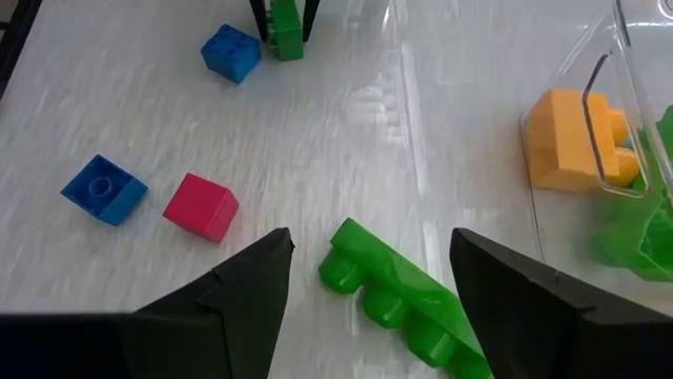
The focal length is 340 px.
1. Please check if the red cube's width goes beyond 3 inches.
No.
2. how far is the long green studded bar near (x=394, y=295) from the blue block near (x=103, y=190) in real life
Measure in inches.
Around 7.4 inches.
